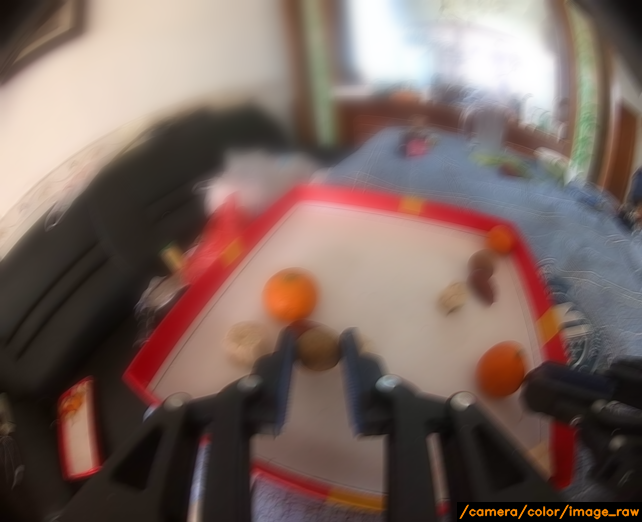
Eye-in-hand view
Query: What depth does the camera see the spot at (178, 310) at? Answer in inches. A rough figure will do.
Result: 6 inches
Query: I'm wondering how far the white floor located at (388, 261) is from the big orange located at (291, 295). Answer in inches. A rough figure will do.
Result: 4 inches
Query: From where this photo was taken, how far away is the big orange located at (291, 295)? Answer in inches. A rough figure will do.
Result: 6 inches
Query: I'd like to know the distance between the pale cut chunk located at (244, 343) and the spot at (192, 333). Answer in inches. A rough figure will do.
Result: 2 inches
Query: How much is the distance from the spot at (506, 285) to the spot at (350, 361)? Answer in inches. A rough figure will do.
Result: 7 inches
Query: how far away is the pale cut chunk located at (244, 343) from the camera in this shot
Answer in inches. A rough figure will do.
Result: 5 inches
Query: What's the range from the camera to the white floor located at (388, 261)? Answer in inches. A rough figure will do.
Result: 8 inches
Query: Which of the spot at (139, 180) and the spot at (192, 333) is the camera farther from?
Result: the spot at (139, 180)
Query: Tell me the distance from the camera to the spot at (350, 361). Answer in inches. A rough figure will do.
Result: 4 inches
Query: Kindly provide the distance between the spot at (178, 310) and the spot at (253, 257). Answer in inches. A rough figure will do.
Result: 3 inches
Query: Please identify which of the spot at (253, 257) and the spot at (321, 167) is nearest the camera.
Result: the spot at (253, 257)
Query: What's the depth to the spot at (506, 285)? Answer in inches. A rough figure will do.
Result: 7 inches
